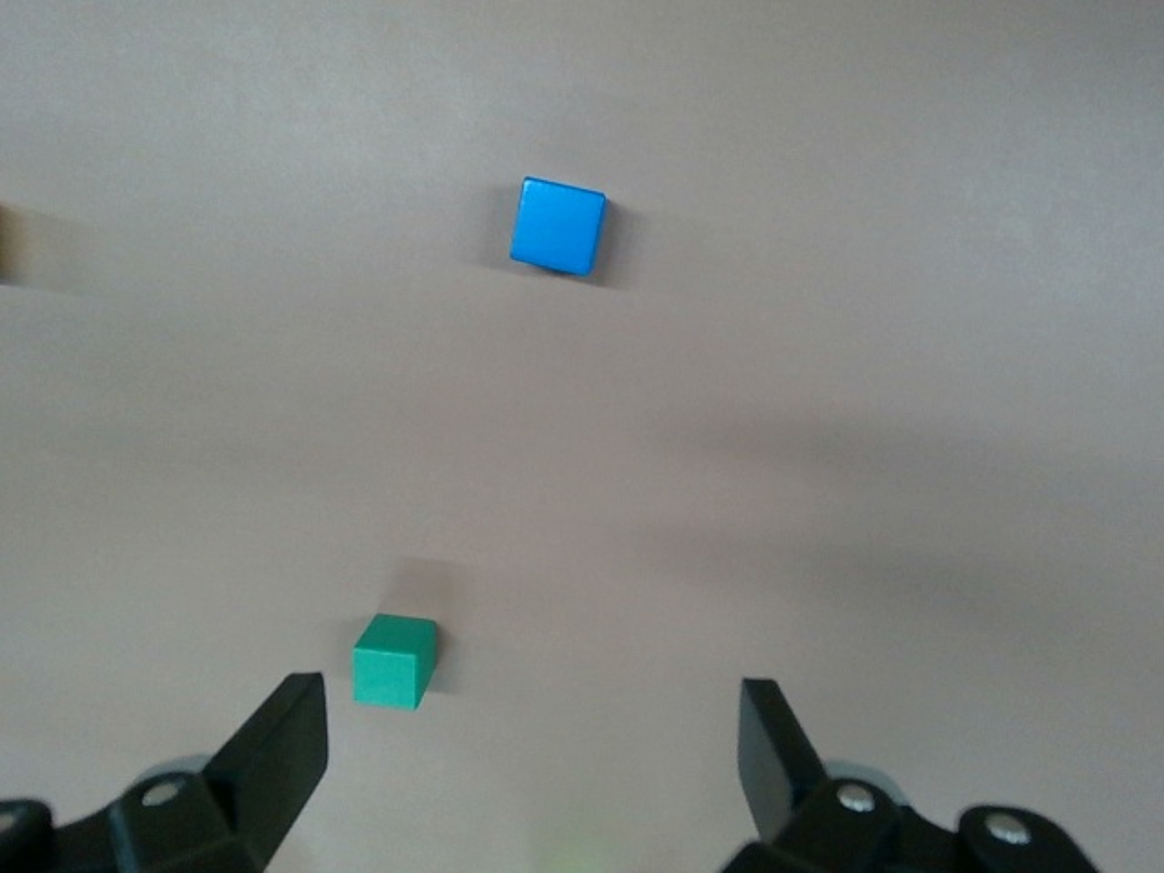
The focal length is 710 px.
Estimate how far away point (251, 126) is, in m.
0.470
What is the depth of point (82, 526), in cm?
55.7
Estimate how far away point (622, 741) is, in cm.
58.0
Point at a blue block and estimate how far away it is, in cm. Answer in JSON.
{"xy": [559, 217], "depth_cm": 42.6}
